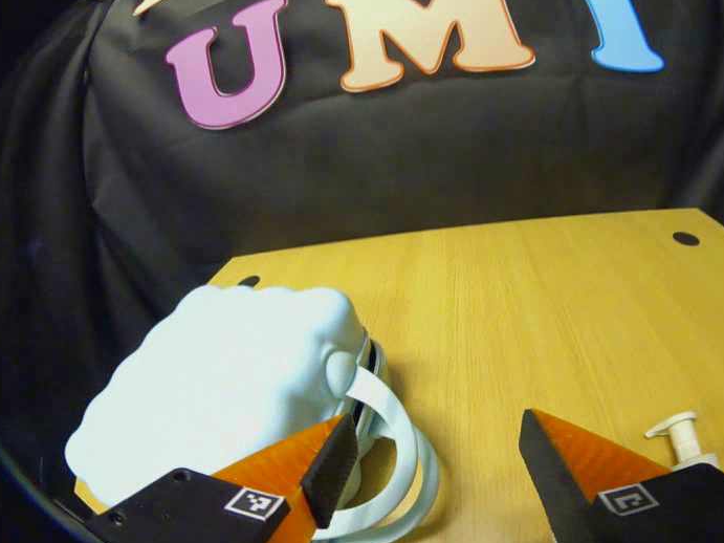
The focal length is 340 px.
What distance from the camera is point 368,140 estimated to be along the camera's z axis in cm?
56.2

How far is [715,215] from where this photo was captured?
1.287 feet

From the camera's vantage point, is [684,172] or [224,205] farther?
[224,205]

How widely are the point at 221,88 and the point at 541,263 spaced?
689 mm

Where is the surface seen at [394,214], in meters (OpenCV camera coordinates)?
(0.061, -0.127, 0.646)

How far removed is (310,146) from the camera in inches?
23.22

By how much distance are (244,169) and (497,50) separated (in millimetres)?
538

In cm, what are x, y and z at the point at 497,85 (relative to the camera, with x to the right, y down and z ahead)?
(20.4, -35.7, 44.5)

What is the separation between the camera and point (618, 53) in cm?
33.3

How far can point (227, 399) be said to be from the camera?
186mm

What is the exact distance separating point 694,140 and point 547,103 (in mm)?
348

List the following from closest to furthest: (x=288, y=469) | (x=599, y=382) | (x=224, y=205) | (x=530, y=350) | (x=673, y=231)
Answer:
(x=288, y=469) → (x=599, y=382) → (x=530, y=350) → (x=673, y=231) → (x=224, y=205)

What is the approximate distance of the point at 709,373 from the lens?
0.18 metres

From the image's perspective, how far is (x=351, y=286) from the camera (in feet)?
1.74

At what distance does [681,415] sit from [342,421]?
0.869 feet

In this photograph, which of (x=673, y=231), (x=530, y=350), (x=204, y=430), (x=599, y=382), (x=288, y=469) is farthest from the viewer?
(x=673, y=231)

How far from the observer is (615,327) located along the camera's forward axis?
285 mm

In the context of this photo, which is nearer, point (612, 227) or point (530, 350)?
point (530, 350)

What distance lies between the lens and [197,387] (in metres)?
0.20

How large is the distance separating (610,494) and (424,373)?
276 millimetres

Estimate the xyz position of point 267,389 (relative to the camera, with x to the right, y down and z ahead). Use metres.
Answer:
(-0.060, 0.079, 0.187)

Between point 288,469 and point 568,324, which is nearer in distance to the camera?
point 288,469

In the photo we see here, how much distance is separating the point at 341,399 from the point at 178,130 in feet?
2.36
